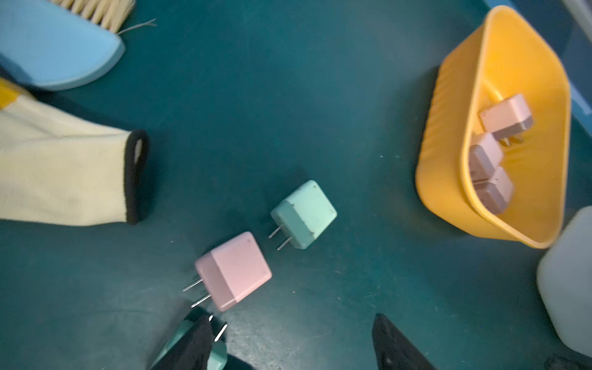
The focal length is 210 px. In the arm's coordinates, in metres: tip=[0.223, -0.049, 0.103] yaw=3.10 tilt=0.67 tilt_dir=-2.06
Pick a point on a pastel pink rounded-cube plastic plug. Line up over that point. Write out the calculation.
Pastel pink rounded-cube plastic plug: pixel (238, 268)
Going straight down, the gripper lands at: (264, 276)
Gap right in the image ≈ -0.019 m
Gap up in the image ≈ 0.006 m
Image right, in the arm's axes = (cos(yaw), sin(yaw)) = (cos(3.10), sin(3.10)) = (-0.999, 0.042)
Image up, in the arm's axes = (-sin(yaw), cos(yaw)) = (-0.042, -0.999)
Move = gap right · image right + gap up · image up = -0.019 · (-0.999, 0.042) + 0.006 · (-0.042, -0.999) = (0.019, -0.007) m
Target = tip + move = (0.223, -0.049) + (0.019, -0.007) = (0.242, -0.056) m
Length of the move = √(0.019² + (-0.007)²) = 0.02025 m
Already lined up (within 0.02 m)? 0.02025 ≥ 0.02, so no
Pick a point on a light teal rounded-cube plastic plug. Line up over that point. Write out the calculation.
Light teal rounded-cube plastic plug: pixel (304, 212)
Going straight down, the gripper lands at: (264, 276)
Gap right in the image ≈ 0.033 m
Gap up in the image ≈ 0.045 m
Image right, in the arm's axes = (cos(yaw), sin(yaw)) = (cos(3.10), sin(3.10)) = (-0.999, 0.042)
Image up, in the arm's axes = (-sin(yaw), cos(yaw)) = (-0.042, -0.999)
Move = gap right · image right + gap up · image up = 0.033 · (-0.999, 0.042) + 0.045 · (-0.042, -0.999) = (-0.035, -0.044) m
Target = tip + move = (0.223, -0.049) + (-0.035, -0.044) = (0.188, -0.093) m
Length of the move = √((-0.035)² + (-0.044)²) = 0.056 m
Already lined up (within 0.02 m)? 0.056 ≥ 0.02, so no
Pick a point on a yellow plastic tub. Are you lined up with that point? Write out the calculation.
Yellow plastic tub: pixel (441, 186)
Going straight down, the gripper lands at: (264, 276)
Gap right in the image ≈ 0.170 m
Gap up in the image ≈ 0.071 m
Image right, in the arm's axes = (cos(yaw), sin(yaw)) = (cos(3.10), sin(3.10)) = (-0.999, 0.042)
Image up, in the arm's axes = (-sin(yaw), cos(yaw)) = (-0.042, -0.999)
Move = gap right · image right + gap up · image up = 0.170 · (-0.999, 0.042) + 0.071 · (-0.042, -0.999) = (-0.173, -0.064) m
Target = tip + move = (0.223, -0.049) + (-0.173, -0.064) = (0.050, -0.113) m
Length of the move = √((-0.173)² + (-0.064)²) = 0.184 m
Lined up (within 0.02 m)? 0.184 ≥ 0.02, so no
